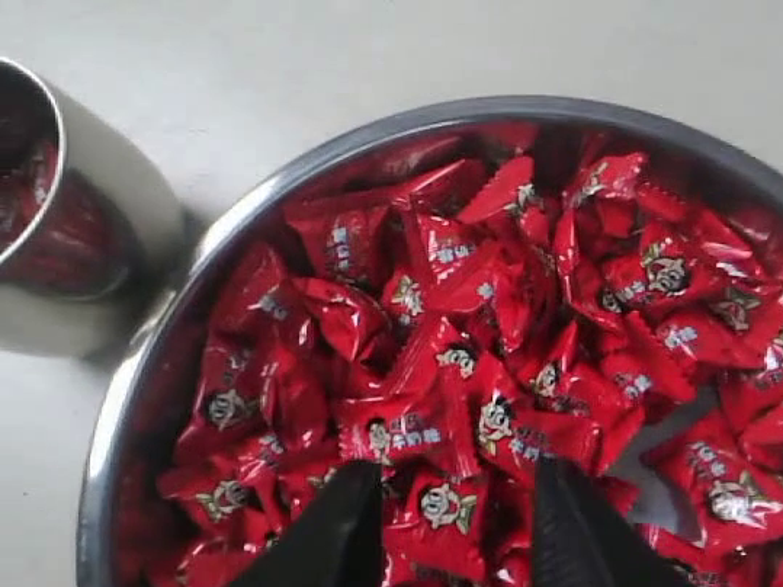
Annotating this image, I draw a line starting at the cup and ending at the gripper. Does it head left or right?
right
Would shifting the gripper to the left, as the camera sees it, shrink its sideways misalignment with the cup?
yes
